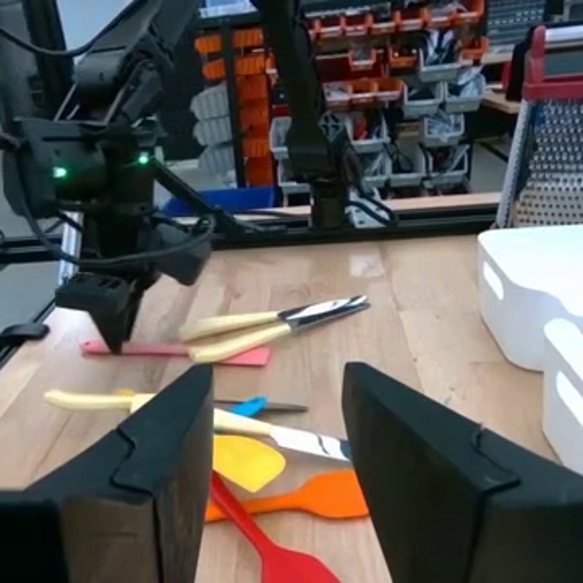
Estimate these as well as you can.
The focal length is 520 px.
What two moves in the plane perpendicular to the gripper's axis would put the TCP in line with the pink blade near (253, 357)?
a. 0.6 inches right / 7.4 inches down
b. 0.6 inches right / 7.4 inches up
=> a
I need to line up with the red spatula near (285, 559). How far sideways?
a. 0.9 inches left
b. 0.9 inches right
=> b
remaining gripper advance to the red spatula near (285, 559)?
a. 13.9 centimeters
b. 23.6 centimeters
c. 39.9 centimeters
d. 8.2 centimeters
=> a
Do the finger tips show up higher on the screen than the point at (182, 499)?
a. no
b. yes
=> b
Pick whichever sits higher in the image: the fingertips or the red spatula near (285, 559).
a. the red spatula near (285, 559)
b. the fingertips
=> b
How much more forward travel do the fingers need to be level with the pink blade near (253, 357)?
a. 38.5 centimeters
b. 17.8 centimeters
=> a
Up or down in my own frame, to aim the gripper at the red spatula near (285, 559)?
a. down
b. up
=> a
